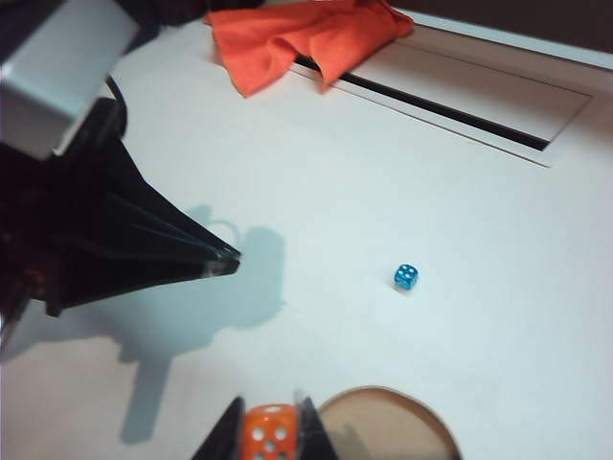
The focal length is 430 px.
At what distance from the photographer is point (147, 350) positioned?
27.9 centimetres

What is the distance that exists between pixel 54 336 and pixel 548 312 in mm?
317

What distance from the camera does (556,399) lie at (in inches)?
8.88

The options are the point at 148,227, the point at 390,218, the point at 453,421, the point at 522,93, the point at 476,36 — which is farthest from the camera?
the point at 476,36

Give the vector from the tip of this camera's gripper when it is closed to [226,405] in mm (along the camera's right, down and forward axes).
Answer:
(-40, 63, 152)

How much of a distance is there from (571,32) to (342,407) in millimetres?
415

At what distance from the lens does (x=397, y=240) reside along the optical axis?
0.310 metres

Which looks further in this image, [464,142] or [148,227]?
[464,142]

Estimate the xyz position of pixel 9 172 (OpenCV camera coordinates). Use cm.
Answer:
(-11.6, -2.2, 16.8)

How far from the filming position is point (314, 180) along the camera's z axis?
0.365 metres

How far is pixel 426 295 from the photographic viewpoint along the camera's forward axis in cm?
27.7

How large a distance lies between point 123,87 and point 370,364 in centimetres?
45.7

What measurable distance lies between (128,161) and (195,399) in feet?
0.458

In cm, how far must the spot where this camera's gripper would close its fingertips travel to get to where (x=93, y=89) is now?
9.8

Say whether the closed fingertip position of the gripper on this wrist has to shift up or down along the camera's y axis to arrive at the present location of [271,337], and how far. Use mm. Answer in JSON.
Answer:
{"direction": "down", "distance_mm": 31}

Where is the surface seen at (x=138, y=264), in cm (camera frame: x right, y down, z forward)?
(-8.3, 1.7, 20.9)

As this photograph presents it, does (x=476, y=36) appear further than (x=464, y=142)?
Yes

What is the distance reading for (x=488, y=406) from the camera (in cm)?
22.8

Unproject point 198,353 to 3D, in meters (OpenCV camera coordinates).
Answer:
(-0.071, 0.078, 0.273)

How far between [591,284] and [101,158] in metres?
0.280

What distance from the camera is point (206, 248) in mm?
208

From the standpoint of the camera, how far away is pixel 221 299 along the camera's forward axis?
0.977ft

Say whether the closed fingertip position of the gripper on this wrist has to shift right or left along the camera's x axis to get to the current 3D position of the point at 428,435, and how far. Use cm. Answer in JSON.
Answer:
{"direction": "right", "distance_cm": 4.6}

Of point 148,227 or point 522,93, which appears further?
point 522,93

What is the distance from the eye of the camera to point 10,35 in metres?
0.109

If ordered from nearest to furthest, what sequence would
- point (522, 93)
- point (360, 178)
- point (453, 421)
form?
1. point (453, 421)
2. point (360, 178)
3. point (522, 93)

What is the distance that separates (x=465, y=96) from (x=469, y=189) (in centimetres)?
12.6
